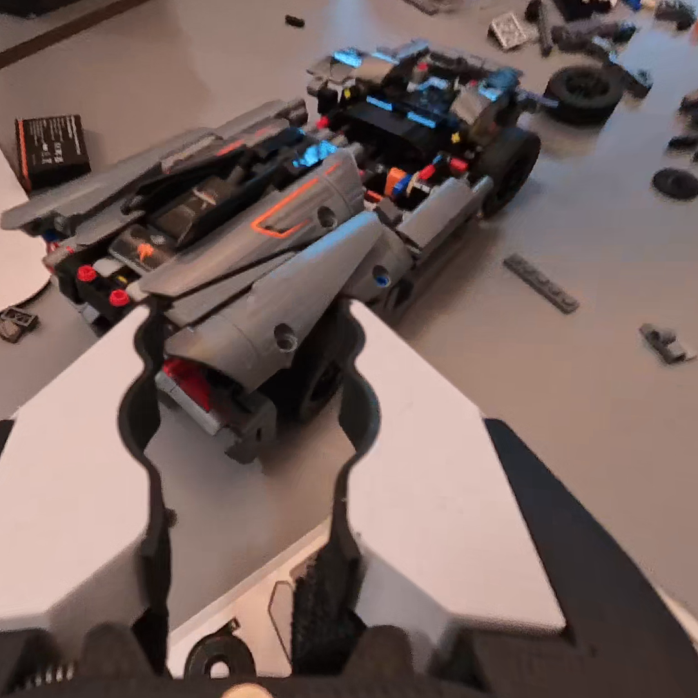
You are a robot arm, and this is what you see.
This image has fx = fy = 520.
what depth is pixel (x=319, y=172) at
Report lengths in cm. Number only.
19.5
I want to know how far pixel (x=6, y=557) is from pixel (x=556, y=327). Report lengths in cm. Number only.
25.2
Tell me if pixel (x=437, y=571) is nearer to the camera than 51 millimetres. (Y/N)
N
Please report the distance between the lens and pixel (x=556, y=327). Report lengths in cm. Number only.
26.8
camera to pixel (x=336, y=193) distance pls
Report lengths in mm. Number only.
195
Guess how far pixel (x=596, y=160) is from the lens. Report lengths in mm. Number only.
346
